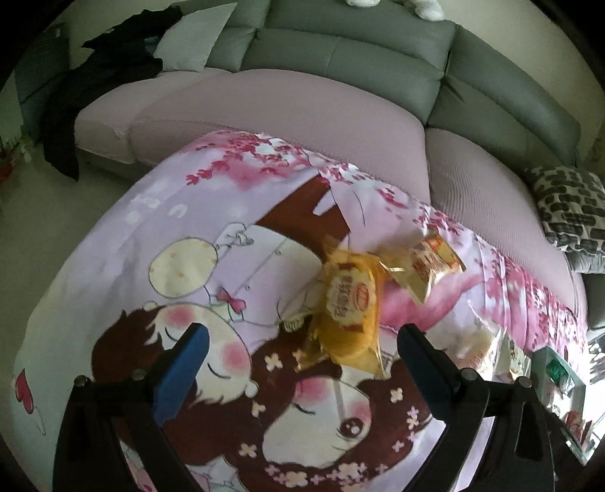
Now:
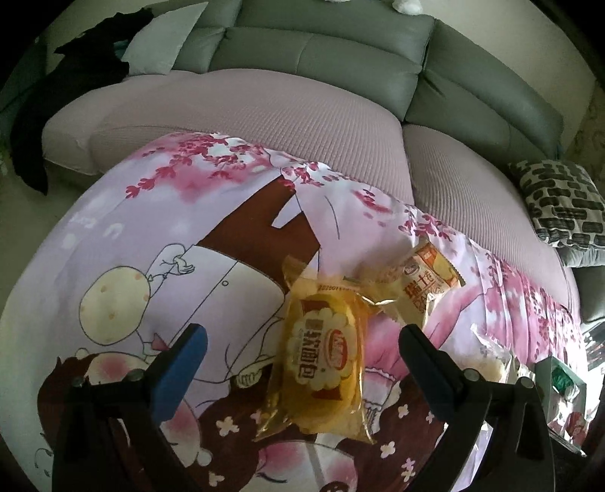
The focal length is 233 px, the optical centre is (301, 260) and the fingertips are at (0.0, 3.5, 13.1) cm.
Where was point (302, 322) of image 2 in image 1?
[338, 277]
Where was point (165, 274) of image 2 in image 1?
[229, 244]
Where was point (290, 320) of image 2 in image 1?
[329, 277]
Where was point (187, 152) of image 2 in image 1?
[237, 149]
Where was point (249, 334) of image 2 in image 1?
[295, 291]
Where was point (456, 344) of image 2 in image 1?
[456, 318]
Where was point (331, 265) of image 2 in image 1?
[357, 245]
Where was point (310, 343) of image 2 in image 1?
[343, 291]
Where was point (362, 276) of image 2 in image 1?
[381, 253]
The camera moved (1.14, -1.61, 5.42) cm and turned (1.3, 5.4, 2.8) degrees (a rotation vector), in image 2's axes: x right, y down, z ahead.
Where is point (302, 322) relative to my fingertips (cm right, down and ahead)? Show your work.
Same point in image 1: (338, 277)
Lens distortion: small
With the camera's turn undone = (338, 277) rotated by (-1.3, -5.4, -2.8) degrees = (317, 281)
Shift in y = 281 − 322 = -41 px
Pixels from centre = 281 − 260 = 21 px
Depth = (focal length × move down − pixels from centre × move ahead) / shift = (233 × (-1.61) − 21 × 5.42) / (-41) = (-375.13 − 113.82) / (-41) = -488.95 / (-41) = 11.9 cm
Right of the camera = (x − centre x) × depth / focal length = (302 − 301) × 11.9 / 233 = 0.1 cm
Down from the camera = (y − centre y) × depth / focal length = (322 − 260) × 11.9 / 233 = 3.2 cm
Offset = (right, down, depth) − fingertips = (0.1, 3.2, 11.9) − (0.0, 3.5, 13.1) = (0.1, -0.3, -1.2) cm
Would the fingertips close on that exact spot? yes
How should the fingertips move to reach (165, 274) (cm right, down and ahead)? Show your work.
Same point in image 1: (229, 244)
Lens distortion: too large to triangulate
Depth by eye ≈ 14.7 cm
Right of the camera ≈ -9.9 cm
Down from the camera ≈ 1.0 cm
Offset = (right, down, depth) − fingertips = (-9.9, 1.0, 14.7) − (0.0, 3.5, 13.1) = (-9.9, -2.5, 1.6) cm
Would the fingertips close on that exact spot? no
